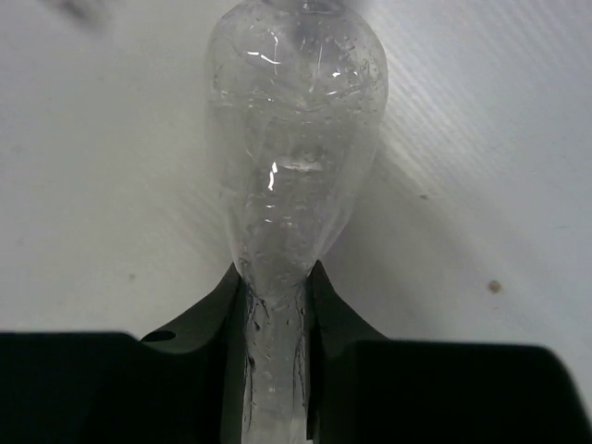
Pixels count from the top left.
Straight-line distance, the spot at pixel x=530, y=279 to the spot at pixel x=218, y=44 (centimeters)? 17.8 cm.
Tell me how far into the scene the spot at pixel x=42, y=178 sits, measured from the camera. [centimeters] 19.0 cm.
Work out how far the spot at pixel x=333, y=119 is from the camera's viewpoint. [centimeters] 15.3 cm.
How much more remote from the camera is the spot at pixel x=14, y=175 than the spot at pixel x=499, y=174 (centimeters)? 3.4 cm.
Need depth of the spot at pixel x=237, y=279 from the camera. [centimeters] 12.8 cm.
